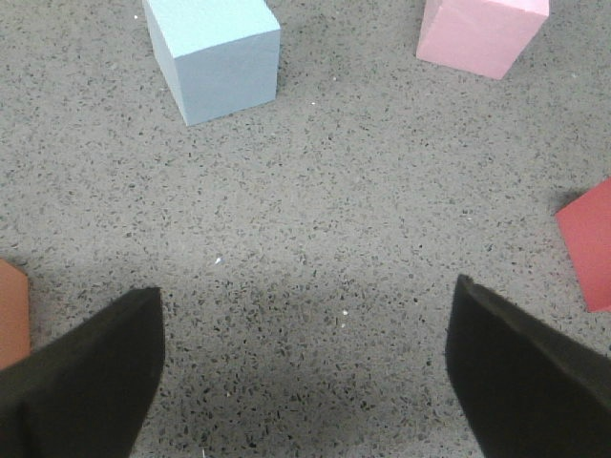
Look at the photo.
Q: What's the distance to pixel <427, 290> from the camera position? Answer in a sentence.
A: Along the camera's viewing axis, pixel <427, 290> is 10.3 inches out.
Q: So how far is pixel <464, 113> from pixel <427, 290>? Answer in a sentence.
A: In the real scene, pixel <464, 113> and pixel <427, 290> are separated by 5.1 inches, point to point.
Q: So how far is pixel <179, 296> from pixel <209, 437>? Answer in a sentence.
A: Pixel <209, 437> lies at a distance from pixel <179, 296> of about 2.7 inches.
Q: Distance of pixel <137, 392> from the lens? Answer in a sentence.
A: Pixel <137, 392> sits 3.7 inches from the camera.
